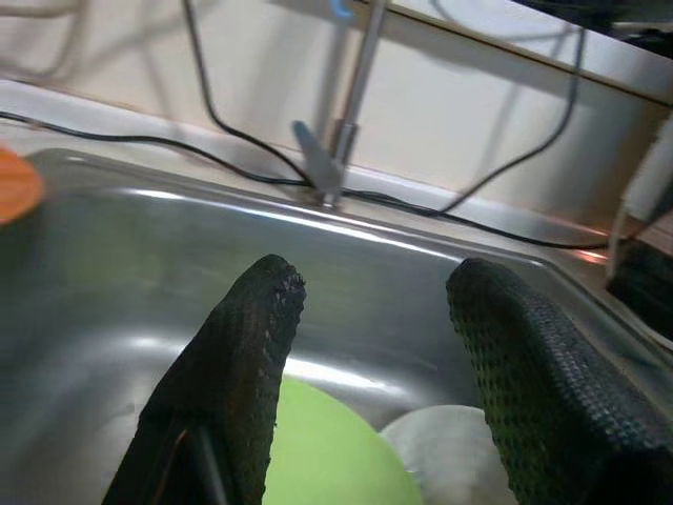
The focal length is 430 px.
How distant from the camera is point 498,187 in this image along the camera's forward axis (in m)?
0.534

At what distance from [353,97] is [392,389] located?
31.2 cm

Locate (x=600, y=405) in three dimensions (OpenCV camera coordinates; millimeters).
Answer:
(35, 20, 57)

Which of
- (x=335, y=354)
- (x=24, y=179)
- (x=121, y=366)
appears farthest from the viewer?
(x=335, y=354)

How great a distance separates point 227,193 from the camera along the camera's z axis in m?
0.415

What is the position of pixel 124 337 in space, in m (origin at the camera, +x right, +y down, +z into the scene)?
(-0.208, 0.082, 0.411)

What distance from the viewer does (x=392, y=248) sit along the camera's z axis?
0.443m

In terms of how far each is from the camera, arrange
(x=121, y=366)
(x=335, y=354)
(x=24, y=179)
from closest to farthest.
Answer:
(x=24, y=179) < (x=121, y=366) < (x=335, y=354)

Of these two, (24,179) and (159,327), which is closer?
(24,179)

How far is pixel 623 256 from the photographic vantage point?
17.30 inches

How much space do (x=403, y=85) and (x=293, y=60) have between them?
0.121 m

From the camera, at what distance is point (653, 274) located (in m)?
0.404

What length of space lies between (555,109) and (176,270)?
0.457 m

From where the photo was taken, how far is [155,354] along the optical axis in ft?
1.389

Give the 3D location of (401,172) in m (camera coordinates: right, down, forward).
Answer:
(0.074, -0.097, 0.515)

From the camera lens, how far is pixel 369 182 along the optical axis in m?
0.507

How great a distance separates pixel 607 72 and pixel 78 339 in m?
0.591

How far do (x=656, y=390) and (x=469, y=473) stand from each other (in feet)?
0.545

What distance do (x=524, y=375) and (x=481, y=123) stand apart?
478 mm

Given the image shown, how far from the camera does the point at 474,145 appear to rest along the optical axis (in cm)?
50.6

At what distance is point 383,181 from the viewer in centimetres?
50.9

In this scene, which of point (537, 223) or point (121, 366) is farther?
point (537, 223)

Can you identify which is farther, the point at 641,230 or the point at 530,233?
the point at 530,233
